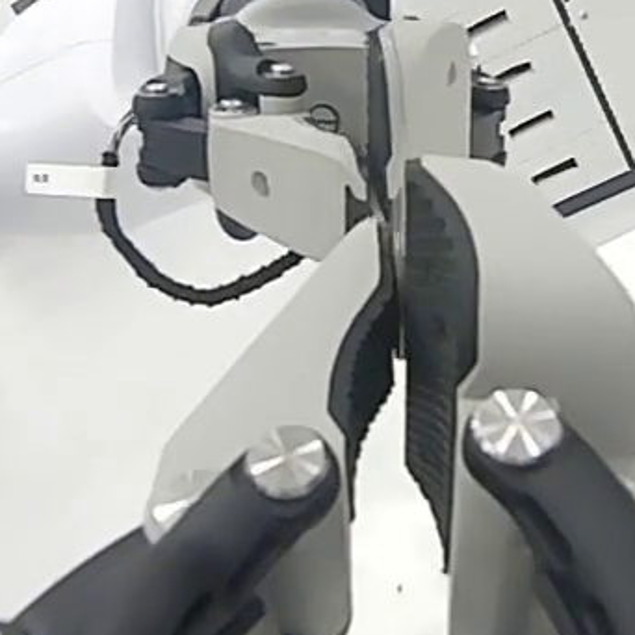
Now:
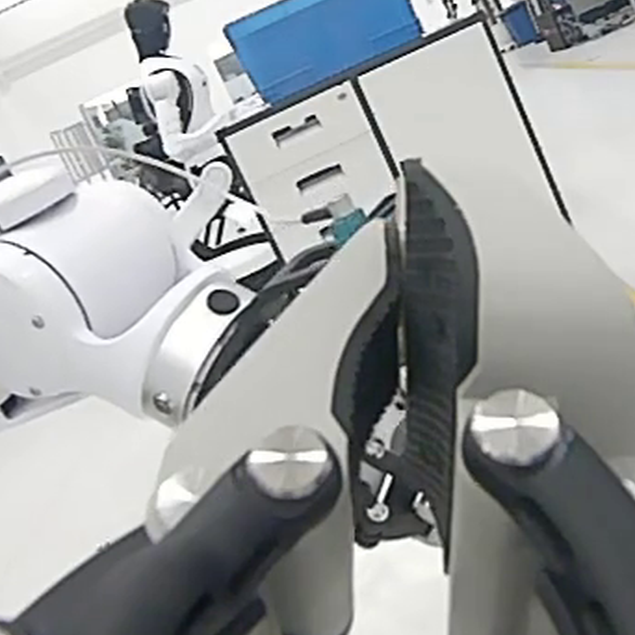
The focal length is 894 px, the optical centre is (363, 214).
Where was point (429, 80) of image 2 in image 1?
out of view
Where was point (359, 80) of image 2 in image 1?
out of view
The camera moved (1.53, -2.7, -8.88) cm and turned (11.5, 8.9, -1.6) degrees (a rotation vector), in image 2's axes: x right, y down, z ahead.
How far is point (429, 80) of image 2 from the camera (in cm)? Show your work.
Match in image 1: out of view, so can't triangulate
Estimated depth ≈ 240.2 cm
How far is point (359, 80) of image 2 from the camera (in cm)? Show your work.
Match in image 1: out of view, so can't triangulate
Estimated depth ≈ 234.2 cm
